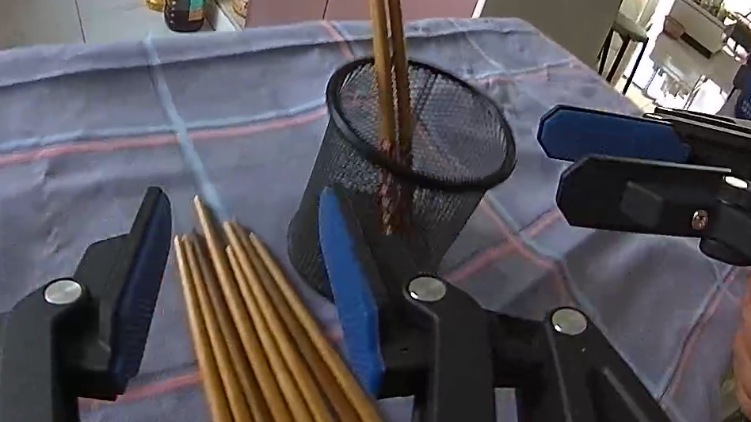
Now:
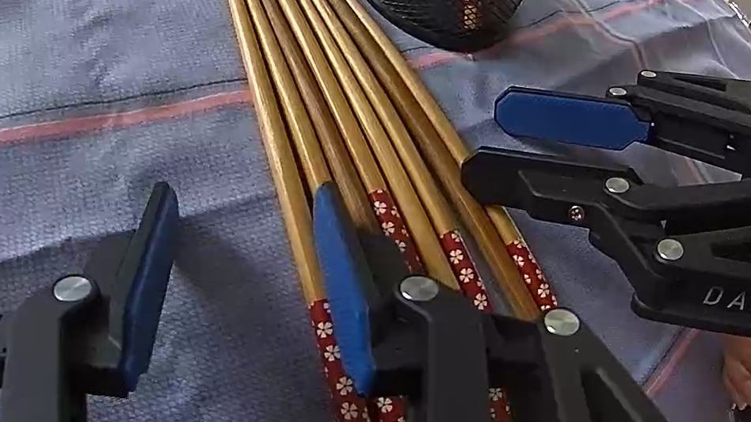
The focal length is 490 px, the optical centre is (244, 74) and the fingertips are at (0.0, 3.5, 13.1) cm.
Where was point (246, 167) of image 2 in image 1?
out of view
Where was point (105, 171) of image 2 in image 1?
out of view
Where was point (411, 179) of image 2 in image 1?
out of view
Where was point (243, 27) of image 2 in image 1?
[195, 316]
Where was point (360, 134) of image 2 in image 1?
[283, 405]
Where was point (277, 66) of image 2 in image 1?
[220, 352]
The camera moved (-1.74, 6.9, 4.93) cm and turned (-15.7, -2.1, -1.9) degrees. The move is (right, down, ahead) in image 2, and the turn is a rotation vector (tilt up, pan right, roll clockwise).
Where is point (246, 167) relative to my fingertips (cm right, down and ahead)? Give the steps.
Match in image 1: out of view, so can't triangulate
Estimated depth ~ 14.2 cm
Right of the camera = (x - centre x) * depth / focal length = (246 - 244) * 14.2 / 490 = 0.1 cm
Down from the camera = (y - centre y) * depth / focal length = (167 - 74) * 14.2 / 490 = 2.7 cm
From the fingertips = (right, down, depth) - fingertips = (0.1, 2.7, 14.2) - (0.0, 3.5, 13.1) = (0.1, -0.8, 1.1) cm
Between the fingers? maybe
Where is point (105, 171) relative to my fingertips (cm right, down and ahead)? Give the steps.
Match in image 1: out of view, so can't triangulate
Estimated depth ~ 13.3 cm
Right of the camera = (x - centre x) * depth / focal length = (105 - 244) * 13.3 / 490 = -3.8 cm
Down from the camera = (y - centre y) * depth / focal length = (171 - 74) * 13.3 / 490 = 2.6 cm
From the fingertips = (right, down, depth) - fingertips = (-3.8, 2.6, 13.3) - (0.0, 3.5, 13.1) = (-3.8, -0.9, 0.2) cm
Between the fingers? maybe
